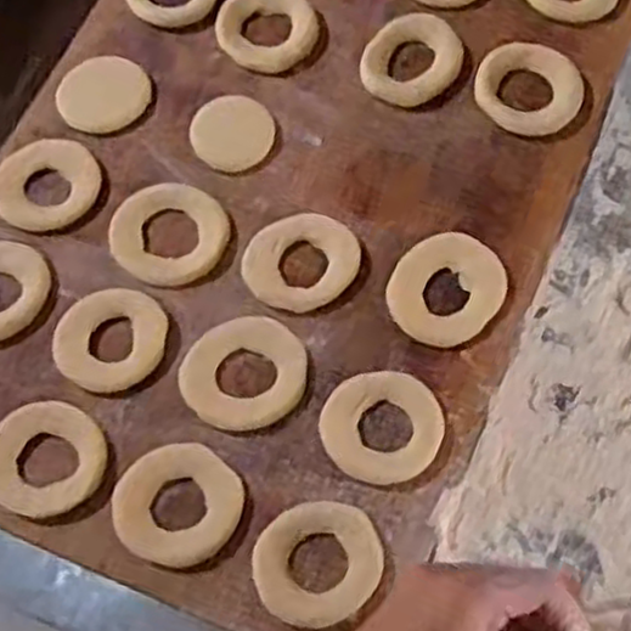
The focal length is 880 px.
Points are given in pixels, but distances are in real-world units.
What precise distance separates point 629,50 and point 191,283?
39.2 cm

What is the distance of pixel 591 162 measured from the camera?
655 mm

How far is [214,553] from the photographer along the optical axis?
58.2 cm

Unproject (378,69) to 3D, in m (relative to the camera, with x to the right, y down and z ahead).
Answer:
(0.052, -0.198, 0.710)

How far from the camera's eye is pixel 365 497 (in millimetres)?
581

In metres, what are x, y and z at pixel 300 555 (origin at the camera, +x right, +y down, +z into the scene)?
(-0.008, 0.152, 0.569)

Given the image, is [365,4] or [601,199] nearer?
[601,199]

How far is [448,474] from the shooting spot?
579mm

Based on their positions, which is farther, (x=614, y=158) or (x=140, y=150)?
(x=140, y=150)

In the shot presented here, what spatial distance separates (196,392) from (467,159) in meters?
0.27

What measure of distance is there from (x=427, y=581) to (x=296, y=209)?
358mm

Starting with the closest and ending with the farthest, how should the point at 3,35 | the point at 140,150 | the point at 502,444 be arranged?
the point at 502,444 → the point at 140,150 → the point at 3,35

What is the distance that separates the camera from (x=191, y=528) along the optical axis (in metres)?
0.59

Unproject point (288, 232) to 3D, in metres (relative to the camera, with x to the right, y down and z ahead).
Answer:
(-0.019, -0.062, 0.662)

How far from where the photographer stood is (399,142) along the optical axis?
0.69 m

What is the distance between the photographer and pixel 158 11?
770 mm

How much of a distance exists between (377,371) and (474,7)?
1.055ft

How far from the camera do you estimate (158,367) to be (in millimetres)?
644

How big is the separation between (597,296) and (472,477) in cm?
16.0

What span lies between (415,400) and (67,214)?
0.31 meters

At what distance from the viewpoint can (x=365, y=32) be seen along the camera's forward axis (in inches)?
28.84

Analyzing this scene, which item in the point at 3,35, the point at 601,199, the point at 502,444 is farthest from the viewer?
the point at 3,35

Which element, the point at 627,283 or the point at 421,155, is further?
the point at 421,155
